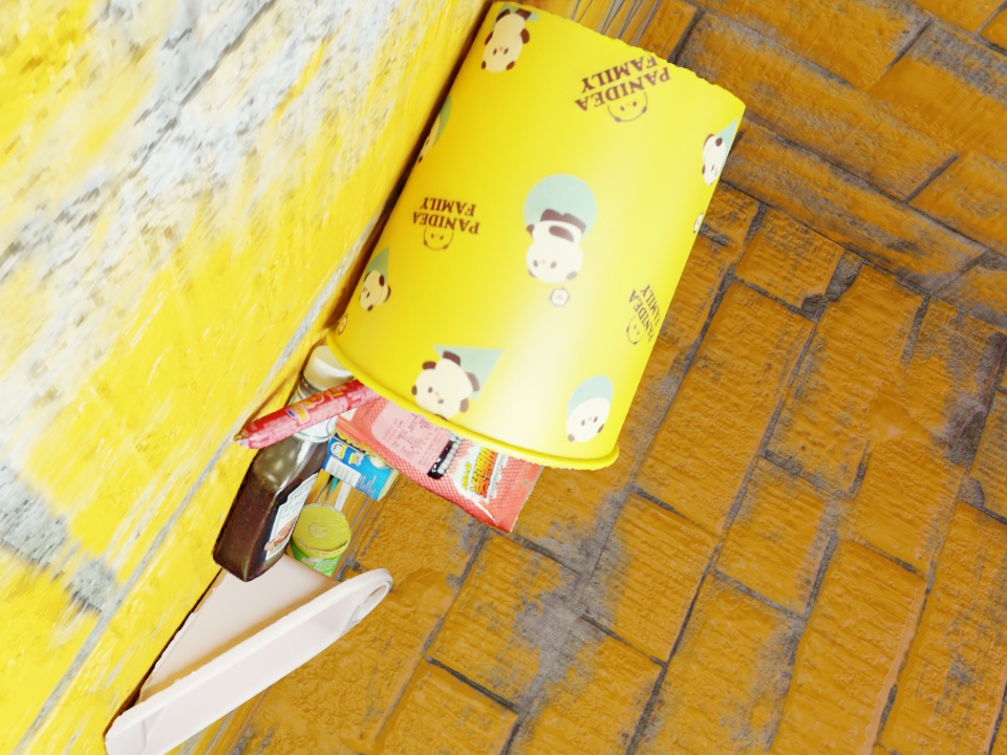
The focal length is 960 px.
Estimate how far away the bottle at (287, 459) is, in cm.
72.9
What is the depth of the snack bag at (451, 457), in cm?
90.9
